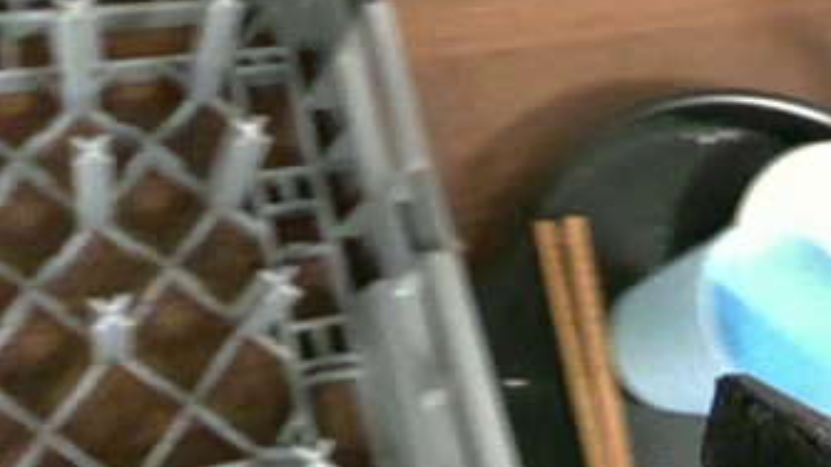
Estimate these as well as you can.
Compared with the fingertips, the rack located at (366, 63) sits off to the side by 19 mm to the right.
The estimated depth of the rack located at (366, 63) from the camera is 302 mm.
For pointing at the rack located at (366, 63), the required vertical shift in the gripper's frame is down.
